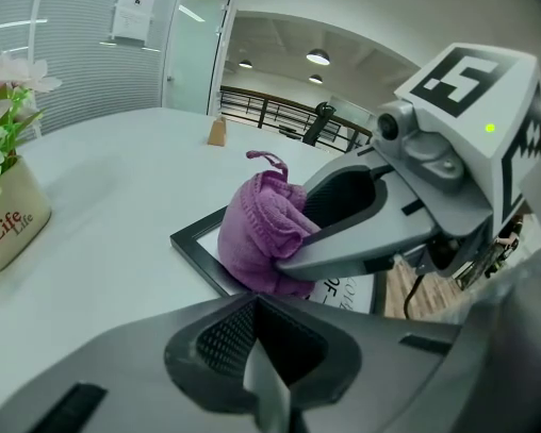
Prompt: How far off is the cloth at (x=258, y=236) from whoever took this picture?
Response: 0.098m.

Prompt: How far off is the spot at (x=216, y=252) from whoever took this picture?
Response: 0.140m.

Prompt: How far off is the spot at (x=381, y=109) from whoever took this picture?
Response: 0.083m.

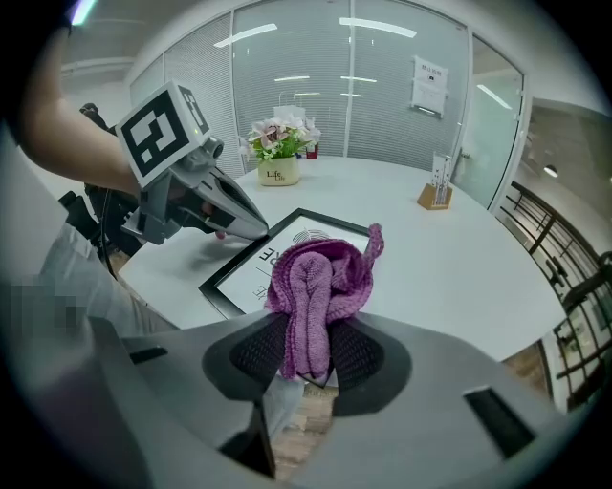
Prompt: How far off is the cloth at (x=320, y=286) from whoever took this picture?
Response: 0.099m.

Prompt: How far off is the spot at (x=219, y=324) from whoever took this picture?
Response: 0.069m.

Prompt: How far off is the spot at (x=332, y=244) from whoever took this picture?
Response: 0.108m.

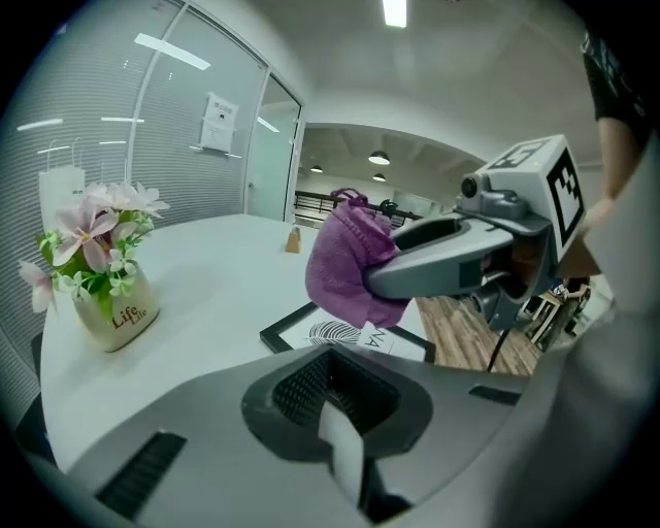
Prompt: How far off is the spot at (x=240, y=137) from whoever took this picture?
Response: 1.169m.

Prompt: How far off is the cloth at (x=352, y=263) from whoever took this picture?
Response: 0.100m.

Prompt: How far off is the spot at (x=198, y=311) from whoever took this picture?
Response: 0.191m.

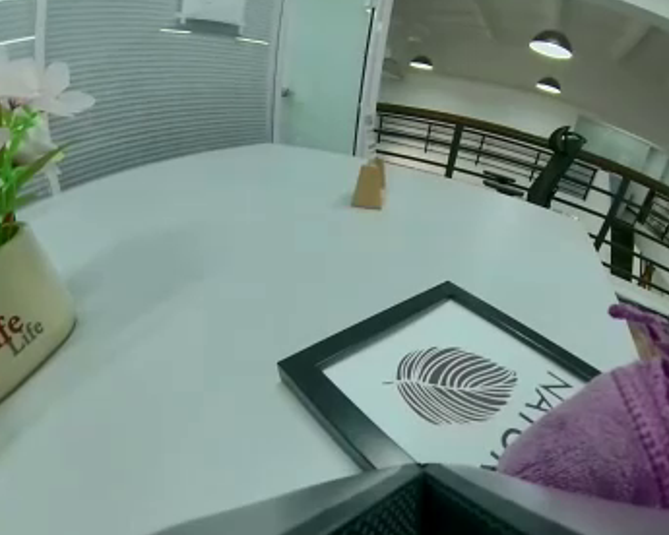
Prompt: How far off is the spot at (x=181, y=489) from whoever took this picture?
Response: 0.104m.

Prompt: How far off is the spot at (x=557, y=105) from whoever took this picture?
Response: 3.540m.

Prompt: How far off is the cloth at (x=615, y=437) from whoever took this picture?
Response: 0.047m.

